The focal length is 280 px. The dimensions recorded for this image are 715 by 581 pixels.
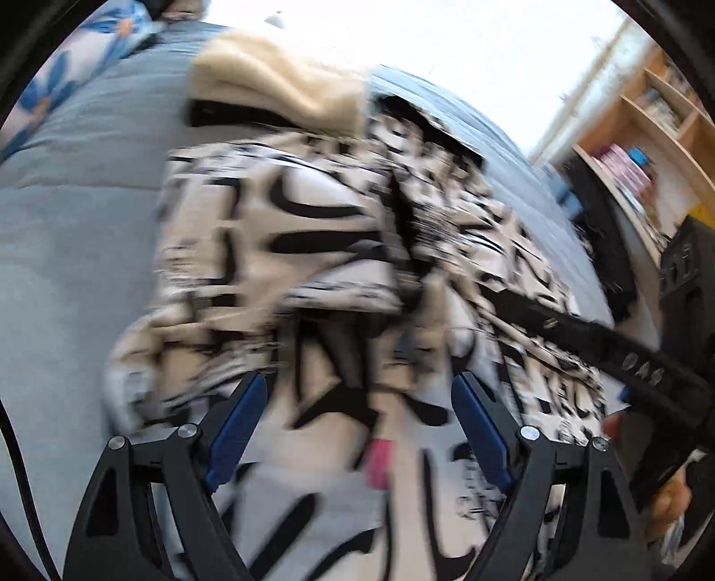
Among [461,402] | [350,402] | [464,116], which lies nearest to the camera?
[461,402]

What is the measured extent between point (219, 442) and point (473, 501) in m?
0.18

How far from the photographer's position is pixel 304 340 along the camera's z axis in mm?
171

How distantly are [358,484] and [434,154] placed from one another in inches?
17.12

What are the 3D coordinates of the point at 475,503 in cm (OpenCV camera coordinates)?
(8.8, 14.8, 14.8)

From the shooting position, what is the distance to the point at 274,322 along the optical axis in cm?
16.6

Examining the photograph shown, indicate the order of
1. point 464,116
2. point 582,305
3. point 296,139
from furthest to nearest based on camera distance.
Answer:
point 464,116
point 582,305
point 296,139

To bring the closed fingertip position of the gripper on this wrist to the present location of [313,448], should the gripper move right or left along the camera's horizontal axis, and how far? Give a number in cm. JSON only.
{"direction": "left", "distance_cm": 2.4}

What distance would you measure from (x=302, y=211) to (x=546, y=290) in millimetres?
392

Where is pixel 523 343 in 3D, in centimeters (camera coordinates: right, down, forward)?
(18.2, 4.4, 25.7)

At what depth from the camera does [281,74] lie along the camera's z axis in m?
0.26

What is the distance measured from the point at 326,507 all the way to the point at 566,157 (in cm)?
167.4

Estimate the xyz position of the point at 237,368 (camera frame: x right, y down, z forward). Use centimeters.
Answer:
(-7.0, 3.9, 14.8)

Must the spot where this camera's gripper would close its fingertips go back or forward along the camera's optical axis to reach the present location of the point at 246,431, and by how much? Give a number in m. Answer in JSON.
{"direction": "back", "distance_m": 0.044}

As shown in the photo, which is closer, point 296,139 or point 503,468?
point 503,468

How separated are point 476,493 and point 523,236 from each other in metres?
0.43

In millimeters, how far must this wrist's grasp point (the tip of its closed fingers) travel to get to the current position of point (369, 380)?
50

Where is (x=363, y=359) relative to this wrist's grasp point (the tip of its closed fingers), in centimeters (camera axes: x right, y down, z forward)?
(0.5, 0.4, 5.2)

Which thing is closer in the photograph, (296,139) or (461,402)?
(461,402)

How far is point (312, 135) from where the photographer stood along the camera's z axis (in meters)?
0.30

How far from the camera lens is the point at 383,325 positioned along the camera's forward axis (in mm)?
202

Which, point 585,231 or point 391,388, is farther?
point 585,231

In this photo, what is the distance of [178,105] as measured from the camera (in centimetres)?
26.0

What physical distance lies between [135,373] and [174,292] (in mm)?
55

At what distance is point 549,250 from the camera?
1.566 feet

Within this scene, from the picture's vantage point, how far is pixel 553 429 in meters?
0.21

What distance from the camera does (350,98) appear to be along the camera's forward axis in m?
0.29
